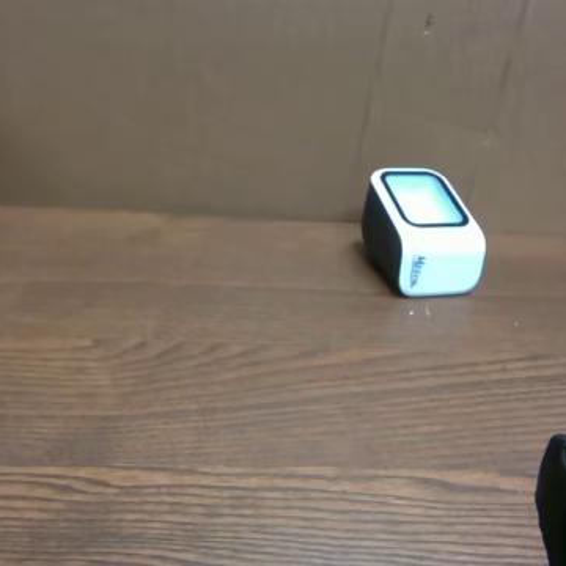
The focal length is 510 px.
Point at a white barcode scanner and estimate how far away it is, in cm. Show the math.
Location: (425, 241)
Edges: (363, 232), (483, 232)
Span in the image = 483 - 363 = 120 px
Actual span: about 11.6 cm
Distance from the camera = focal length * actual span / span in the image = 510 * 11.6 / 120 = 49.3 cm
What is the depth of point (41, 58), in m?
0.551
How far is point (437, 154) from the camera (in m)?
0.604
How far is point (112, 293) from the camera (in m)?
0.456
